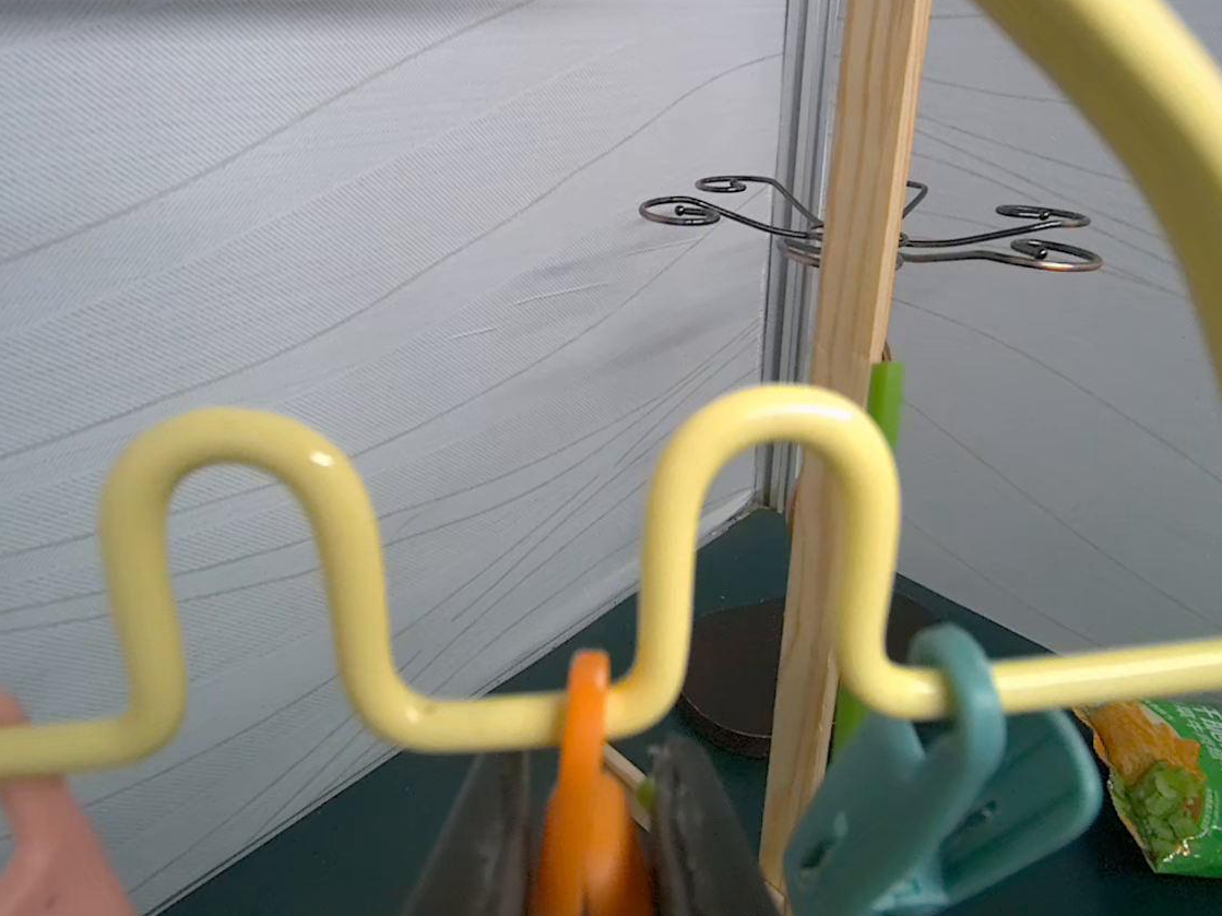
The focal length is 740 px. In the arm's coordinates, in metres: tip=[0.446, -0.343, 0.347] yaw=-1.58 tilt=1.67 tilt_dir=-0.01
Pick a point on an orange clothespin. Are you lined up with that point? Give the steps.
Orange clothespin: at (590, 903)
Going straight down, the gripper lands at: (599, 784)
Error right in the picture ≈ -0.001 m
Error up in the picture ≈ -0.022 m
Picture right, in the arm's axes = (cos(yaw), sin(yaw)) = (cos(-1.58), sin(-1.58)) = (-0.009, -1.000)
Picture up, in the arm's axes = (-sin(yaw), cos(yaw)) = (1.000, -0.009)
Move = error right * picture right + error up * picture up = -0.001 * (-0.009, -1.000) + (-0.022) * (1.000, -0.009) = (-0.022, 0.001) m
Goal = tip + move = (0.446, -0.343) + (-0.022, 0.001) = (0.424, -0.342) m
Length of the move = sqrt((-0.022)^2 + 0.001^2) = 0.022 m
Lined up (within 0.02 m)? 0.022 >= 0.02, so no
